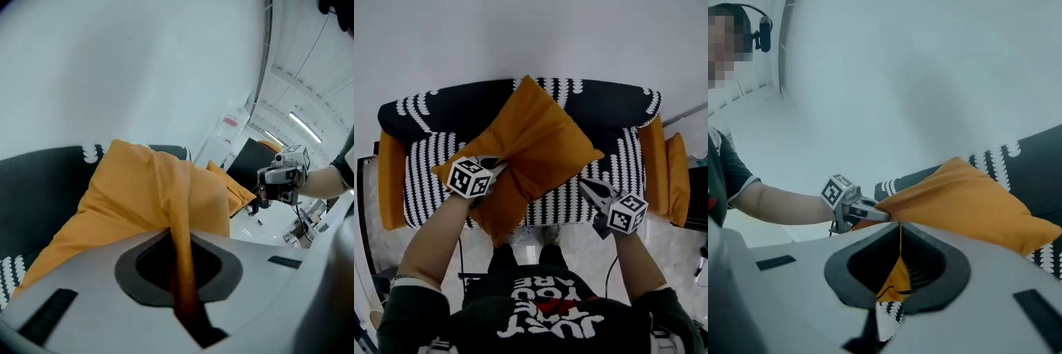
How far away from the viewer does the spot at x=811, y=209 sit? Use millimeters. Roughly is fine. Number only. 314
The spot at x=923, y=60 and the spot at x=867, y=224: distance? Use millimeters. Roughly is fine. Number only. 558
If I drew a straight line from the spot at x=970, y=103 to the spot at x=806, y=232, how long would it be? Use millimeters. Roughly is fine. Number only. 1852
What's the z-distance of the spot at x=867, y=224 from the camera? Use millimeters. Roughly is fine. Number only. 316
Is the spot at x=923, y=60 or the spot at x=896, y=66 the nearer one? spot at x=923, y=60
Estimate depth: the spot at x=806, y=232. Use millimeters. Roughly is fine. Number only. 1297
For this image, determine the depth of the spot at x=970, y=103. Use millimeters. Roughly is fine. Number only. 278
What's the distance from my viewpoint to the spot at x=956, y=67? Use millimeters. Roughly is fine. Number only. 239
